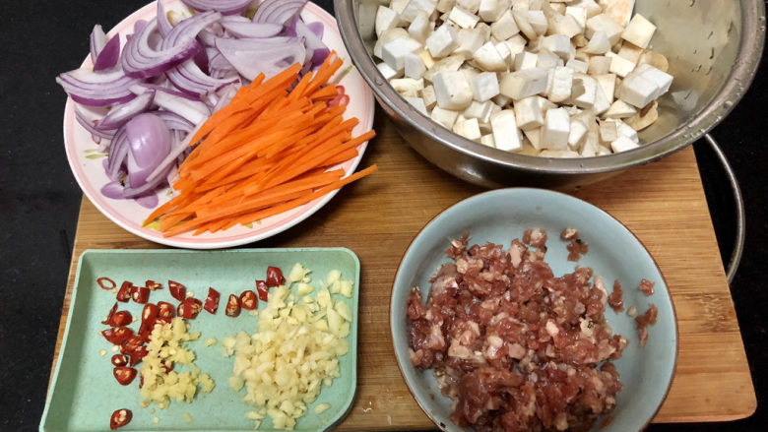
**Question:** Does the width of the minced ginger at x=168, y=358 exceed 96 mm? Yes or no?
**Answer:** No.

**Question:** Does the width of the julienned carrot at x=265, y=154 exceed 30 mm? Yes or no?
**Answer:** Yes.

**Question:** Give an estimate of the distance between the julienned carrot at x=265, y=154 and the minced ginger at x=168, y=358. Give it in millimetres.
**Answer:** 132

**Question:** The length of the julienned carrot at x=265, y=154 is what, in millimetres?
**Answer:** 137

**Question:** Could you estimate how far the julienned carrot at x=265, y=154 is from the camera, in millimetres?
**Answer:** 421

